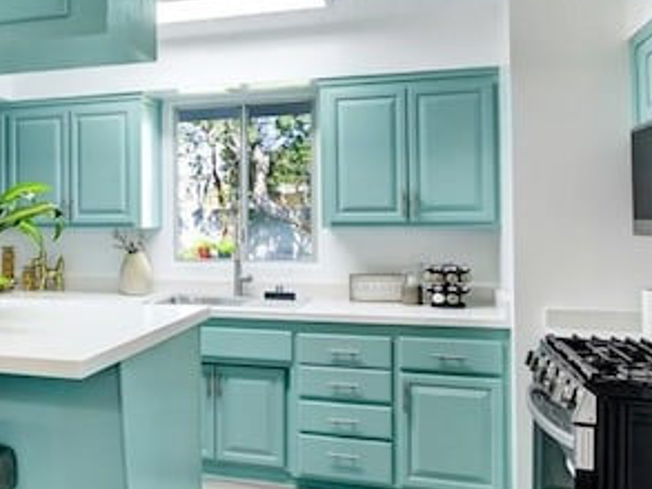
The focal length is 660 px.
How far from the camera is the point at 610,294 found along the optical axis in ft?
10.1

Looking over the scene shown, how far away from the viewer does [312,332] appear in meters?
3.33

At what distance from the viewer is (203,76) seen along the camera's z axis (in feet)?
12.8

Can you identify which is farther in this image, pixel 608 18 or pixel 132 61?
pixel 608 18

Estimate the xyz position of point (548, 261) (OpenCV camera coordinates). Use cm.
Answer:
(89, 7, 309)

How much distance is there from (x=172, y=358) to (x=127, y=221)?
82.7 inches

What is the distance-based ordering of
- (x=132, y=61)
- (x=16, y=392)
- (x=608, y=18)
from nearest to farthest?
(x=16, y=392), (x=132, y=61), (x=608, y=18)

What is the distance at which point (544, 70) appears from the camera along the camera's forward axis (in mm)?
3082

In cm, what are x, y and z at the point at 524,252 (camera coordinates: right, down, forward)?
(80, 3, 309)

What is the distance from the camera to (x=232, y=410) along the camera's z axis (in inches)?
134

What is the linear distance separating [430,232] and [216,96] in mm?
1489

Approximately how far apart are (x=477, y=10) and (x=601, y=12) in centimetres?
86

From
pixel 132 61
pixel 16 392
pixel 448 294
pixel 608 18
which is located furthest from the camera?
pixel 448 294

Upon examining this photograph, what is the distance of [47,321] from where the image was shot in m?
1.78

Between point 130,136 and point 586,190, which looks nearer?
point 586,190

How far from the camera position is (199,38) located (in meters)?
3.92

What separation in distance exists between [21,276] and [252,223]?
1558 millimetres

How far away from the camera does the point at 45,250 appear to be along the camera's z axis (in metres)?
4.08

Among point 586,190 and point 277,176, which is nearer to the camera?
point 586,190

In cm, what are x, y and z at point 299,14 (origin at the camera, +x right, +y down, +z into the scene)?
(-16, -124, 359)

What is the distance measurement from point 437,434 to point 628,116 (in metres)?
1.58

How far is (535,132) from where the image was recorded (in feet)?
10.2

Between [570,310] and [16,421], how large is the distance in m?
2.33
